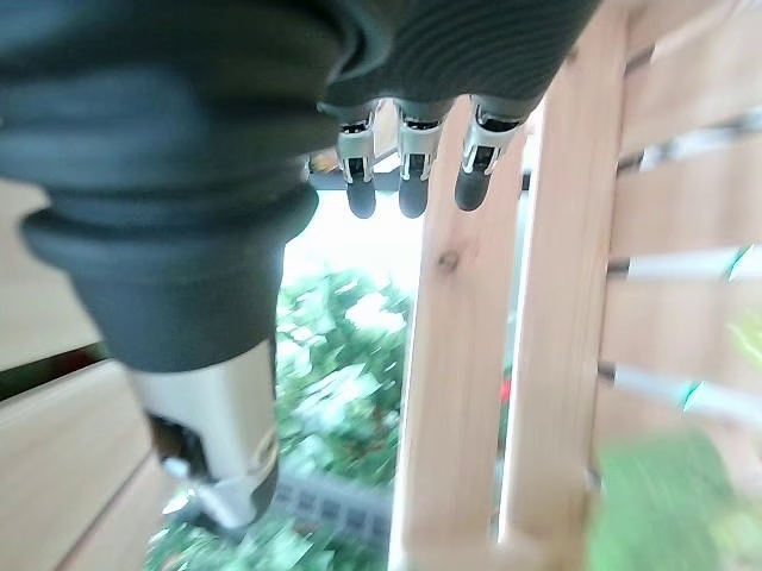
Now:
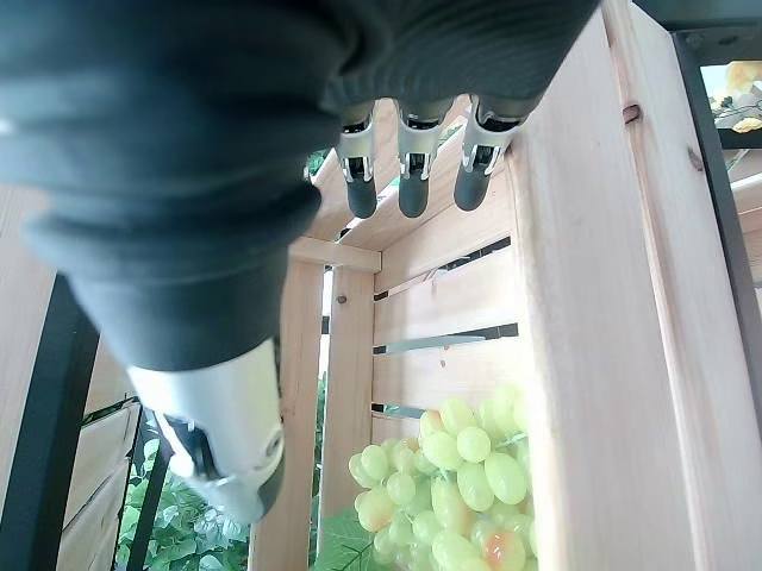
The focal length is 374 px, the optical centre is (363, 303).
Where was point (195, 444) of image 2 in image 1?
on the gripper
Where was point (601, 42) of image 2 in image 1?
out of view
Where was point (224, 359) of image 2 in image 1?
on the gripper
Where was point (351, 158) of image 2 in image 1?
on the gripper
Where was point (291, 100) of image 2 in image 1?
on the gripper
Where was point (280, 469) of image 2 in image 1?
on the gripper
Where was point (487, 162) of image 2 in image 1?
on the gripper
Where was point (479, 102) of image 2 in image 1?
on the gripper
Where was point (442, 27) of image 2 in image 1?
on the gripper
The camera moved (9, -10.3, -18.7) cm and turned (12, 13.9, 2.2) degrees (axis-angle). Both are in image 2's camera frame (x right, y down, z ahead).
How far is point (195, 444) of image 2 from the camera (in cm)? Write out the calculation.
Same point in image 1: it moves with the camera, so can't triangulate
Depth by eye ≈ 7.2 cm
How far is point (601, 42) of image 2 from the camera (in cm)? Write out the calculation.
Same point in image 1: out of view, so can't triangulate
Depth by eye ≈ 16.8 cm
